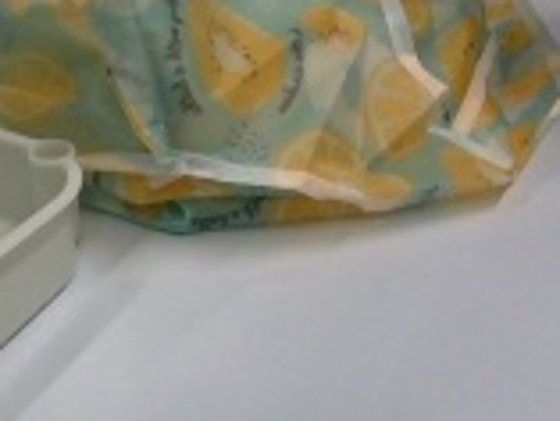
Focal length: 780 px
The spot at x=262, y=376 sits 23.3 cm from the camera.
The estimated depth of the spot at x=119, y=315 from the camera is 24.9 cm.
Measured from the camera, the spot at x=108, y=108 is 26.5 cm away.
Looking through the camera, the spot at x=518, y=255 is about 29.4 cm away.
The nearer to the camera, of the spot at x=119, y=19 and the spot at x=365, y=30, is the spot at x=119, y=19.
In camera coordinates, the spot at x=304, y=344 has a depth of 24.7 cm.
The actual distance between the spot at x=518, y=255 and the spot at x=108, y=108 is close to 15.4 cm.
